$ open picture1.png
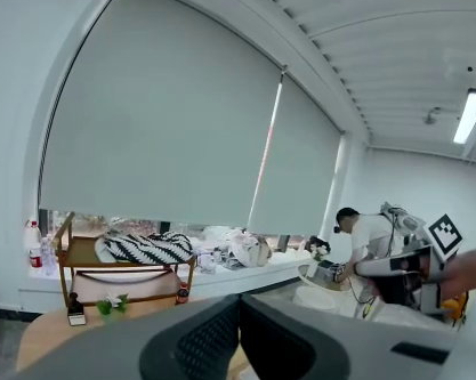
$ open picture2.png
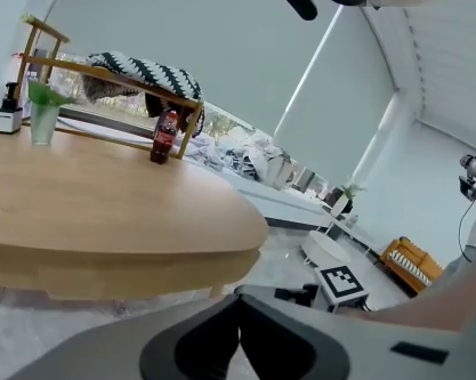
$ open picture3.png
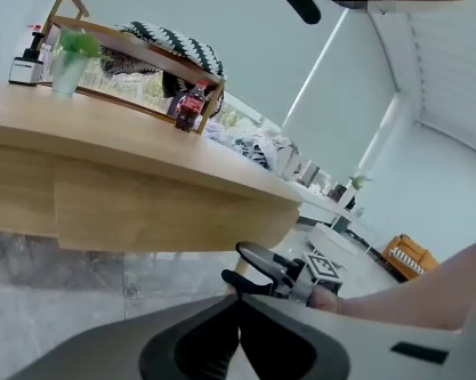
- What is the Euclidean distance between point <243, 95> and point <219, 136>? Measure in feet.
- The actual distance between point <243, 95> and point <219, 136> is close to 1.2 ft.
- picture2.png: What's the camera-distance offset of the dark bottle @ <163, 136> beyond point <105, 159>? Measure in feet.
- Relative to point <105, 159>, the dark bottle @ <163, 136> is further back by 0.3 ft.
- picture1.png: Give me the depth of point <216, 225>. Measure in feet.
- Relative to the camera, point <216, 225> sits at a depth of 4.9 ft.
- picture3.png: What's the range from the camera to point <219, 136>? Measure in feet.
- The camera is separated from point <219, 136> by 3.5 ft.
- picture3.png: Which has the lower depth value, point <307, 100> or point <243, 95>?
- Between point <243, 95> and point <307, 100>, the nearer to the camera turns out to be point <243, 95>.
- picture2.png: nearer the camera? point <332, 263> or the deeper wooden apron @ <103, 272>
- Of the two, point <332, 263> and the deeper wooden apron @ <103, 272>, the one nearest the camera is the deeper wooden apron @ <103, 272>.
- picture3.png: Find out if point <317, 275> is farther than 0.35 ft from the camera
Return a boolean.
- true
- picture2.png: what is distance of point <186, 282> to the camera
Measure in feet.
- The camera sees point <186, 282> at a depth of 0.9 ft.
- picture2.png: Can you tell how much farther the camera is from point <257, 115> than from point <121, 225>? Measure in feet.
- The difference in camera distance, point <257, 115> minus point <121, 225>, is 3.4 ft.
